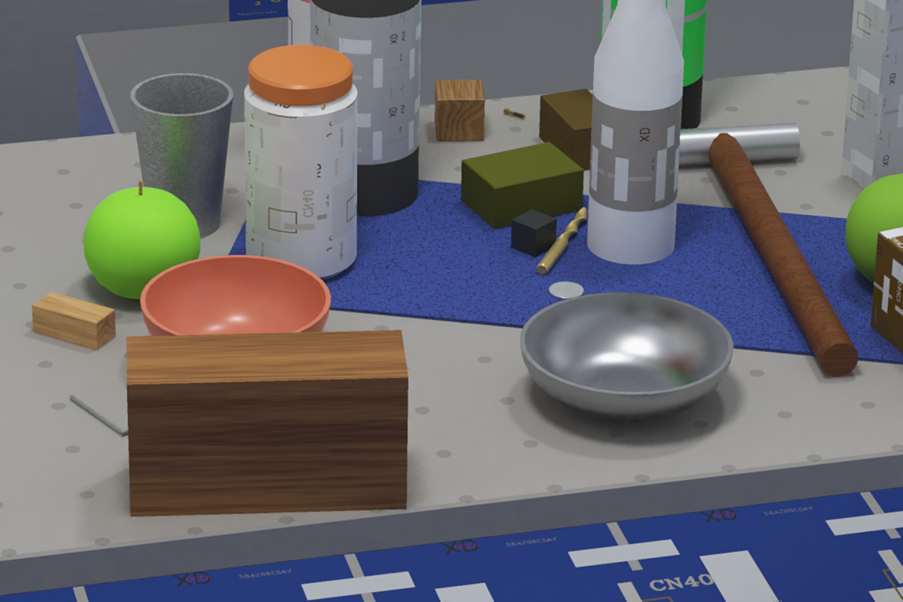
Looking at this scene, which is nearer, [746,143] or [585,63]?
[746,143]

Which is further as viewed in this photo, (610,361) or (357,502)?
(610,361)

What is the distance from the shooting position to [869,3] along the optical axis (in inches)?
99.64

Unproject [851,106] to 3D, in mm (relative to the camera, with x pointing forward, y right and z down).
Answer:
(2579, 283, -138)

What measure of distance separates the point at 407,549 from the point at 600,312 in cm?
127.7

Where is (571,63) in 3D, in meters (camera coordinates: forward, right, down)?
(3.777, 0.124, -0.247)

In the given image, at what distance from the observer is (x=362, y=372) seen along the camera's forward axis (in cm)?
215.4

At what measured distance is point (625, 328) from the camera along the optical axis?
2359 millimetres

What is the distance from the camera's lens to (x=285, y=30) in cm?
383.8

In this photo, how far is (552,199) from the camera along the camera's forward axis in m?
2.530

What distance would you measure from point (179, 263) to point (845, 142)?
1.669 ft

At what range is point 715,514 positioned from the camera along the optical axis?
3673 millimetres

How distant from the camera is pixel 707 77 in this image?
375.1cm

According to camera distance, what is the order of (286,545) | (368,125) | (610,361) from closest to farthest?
(286,545) → (610,361) → (368,125)

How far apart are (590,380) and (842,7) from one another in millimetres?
1664

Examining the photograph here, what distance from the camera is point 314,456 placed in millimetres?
2170

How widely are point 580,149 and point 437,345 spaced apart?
0.281 metres
